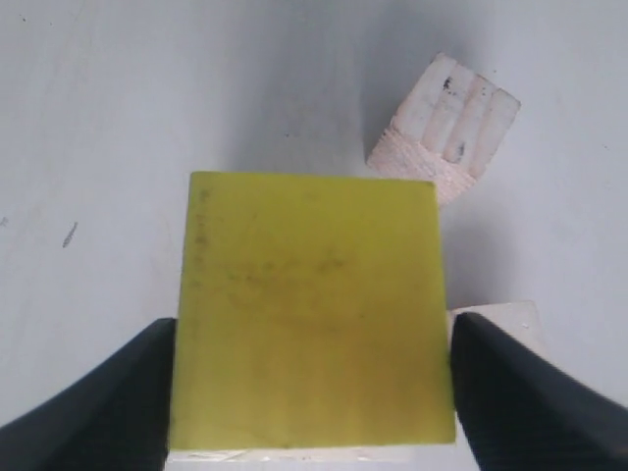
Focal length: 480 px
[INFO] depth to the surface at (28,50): 27cm
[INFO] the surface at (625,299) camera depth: 27cm
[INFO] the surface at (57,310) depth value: 23cm
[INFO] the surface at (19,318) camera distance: 23cm
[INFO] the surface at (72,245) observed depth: 24cm
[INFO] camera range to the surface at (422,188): 11cm
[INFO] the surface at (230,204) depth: 11cm
